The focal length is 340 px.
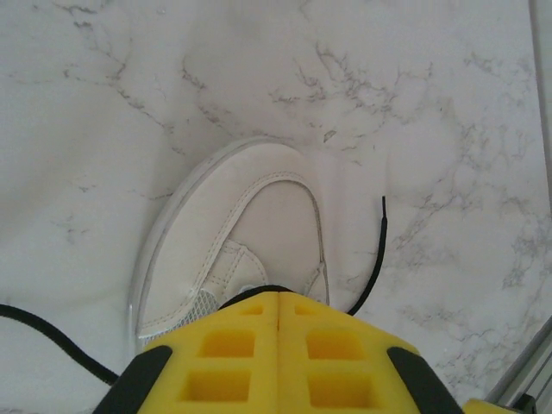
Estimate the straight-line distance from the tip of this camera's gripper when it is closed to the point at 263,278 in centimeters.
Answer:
4.8

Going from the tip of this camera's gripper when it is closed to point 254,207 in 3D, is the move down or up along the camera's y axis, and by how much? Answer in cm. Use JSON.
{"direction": "up", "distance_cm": 2.9}

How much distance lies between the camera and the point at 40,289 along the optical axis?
0.14m

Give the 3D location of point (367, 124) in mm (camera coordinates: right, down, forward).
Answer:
(72, -63, 263)

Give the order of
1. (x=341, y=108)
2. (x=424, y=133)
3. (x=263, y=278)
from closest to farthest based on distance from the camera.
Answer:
(x=263, y=278) < (x=341, y=108) < (x=424, y=133)

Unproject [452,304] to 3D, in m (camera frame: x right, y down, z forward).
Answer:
(0.174, 0.097, 0.329)

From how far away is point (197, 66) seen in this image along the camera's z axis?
18.3cm

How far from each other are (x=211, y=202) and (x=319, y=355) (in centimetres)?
8.2

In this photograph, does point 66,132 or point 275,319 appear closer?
point 275,319

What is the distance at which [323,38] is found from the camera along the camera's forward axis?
0.24m

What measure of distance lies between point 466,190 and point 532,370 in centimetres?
29.0

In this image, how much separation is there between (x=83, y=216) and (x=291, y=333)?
12.4 centimetres

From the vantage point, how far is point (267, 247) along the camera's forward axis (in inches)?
5.86

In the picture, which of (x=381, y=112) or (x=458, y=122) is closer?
(x=381, y=112)

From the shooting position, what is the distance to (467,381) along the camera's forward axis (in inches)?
13.60

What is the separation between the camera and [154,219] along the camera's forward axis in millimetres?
169

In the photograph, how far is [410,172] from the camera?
0.29m

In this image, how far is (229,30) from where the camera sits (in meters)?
0.20

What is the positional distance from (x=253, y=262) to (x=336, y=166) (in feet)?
0.41

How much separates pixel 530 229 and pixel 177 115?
48.0 cm

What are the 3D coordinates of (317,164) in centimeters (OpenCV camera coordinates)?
(2.9, -2.8, 23.2)

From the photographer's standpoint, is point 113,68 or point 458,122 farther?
point 458,122

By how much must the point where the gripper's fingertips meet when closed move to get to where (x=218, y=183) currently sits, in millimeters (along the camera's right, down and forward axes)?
(-24, -39, 46)

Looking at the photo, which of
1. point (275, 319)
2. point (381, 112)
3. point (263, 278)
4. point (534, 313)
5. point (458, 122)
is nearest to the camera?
point (275, 319)

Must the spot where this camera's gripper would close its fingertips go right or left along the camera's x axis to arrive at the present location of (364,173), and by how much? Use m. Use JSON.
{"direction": "right", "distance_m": 0.068}

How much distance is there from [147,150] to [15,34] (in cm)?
6.9

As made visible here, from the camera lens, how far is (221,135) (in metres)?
0.19
